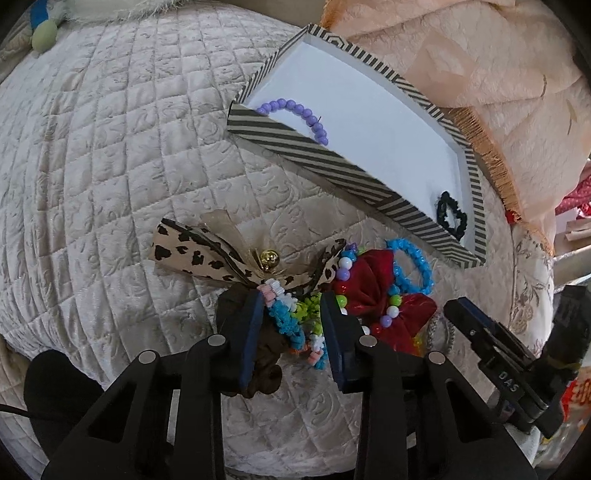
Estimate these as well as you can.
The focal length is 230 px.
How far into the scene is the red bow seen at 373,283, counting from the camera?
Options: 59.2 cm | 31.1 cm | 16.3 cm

16.3 cm

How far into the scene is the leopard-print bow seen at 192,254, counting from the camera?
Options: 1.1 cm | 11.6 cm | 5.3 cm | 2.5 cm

11.6 cm

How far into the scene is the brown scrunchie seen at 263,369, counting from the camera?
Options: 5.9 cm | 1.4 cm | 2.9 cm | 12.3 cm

12.3 cm

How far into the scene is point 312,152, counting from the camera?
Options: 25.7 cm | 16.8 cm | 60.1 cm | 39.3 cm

16.8 cm

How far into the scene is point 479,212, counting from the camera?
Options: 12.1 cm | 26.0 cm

26.0 cm

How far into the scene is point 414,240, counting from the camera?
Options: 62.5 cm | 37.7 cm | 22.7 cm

22.7 cm

